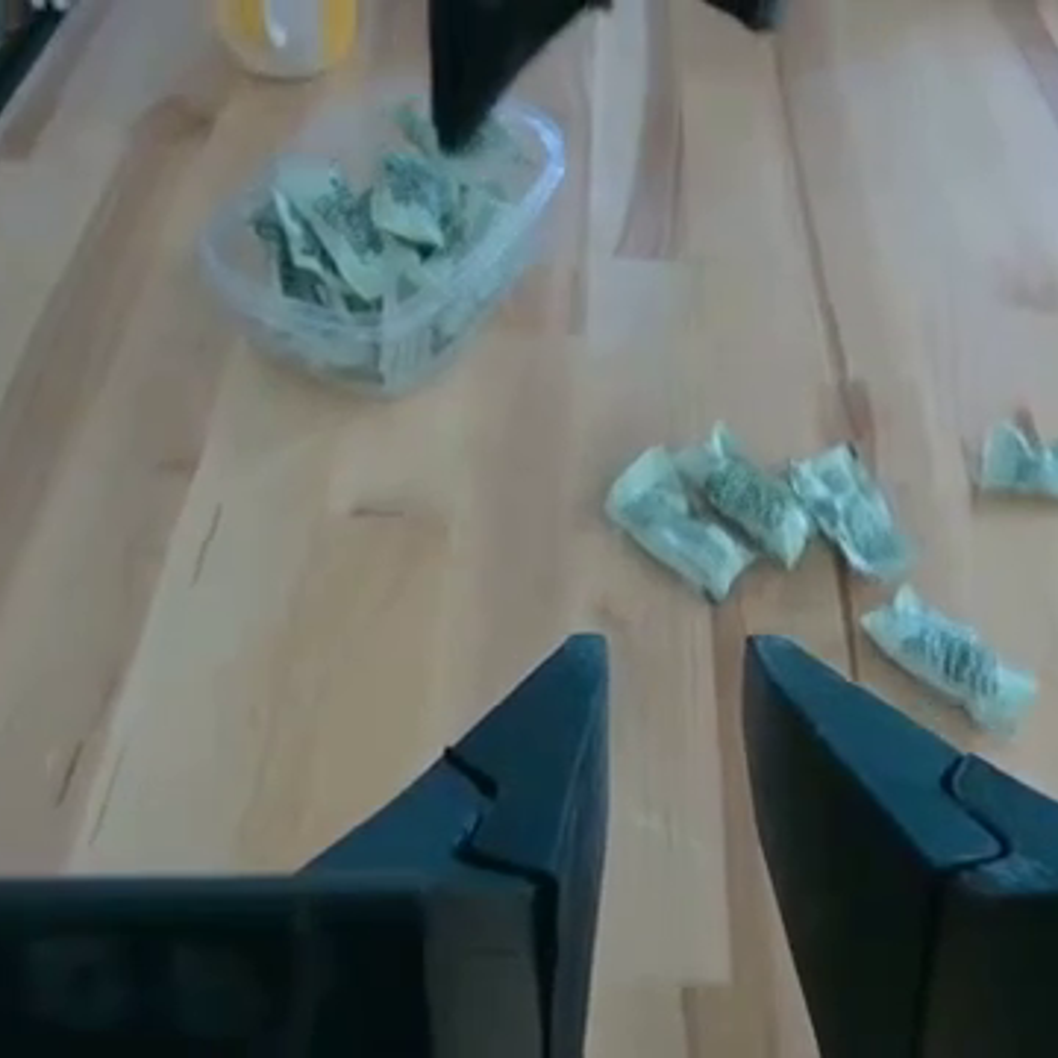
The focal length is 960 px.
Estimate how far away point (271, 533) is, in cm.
31.7
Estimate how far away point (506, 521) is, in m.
0.327
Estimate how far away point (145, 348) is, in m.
0.361
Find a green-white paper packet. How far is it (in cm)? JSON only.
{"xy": [936, 648], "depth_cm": 30.2}
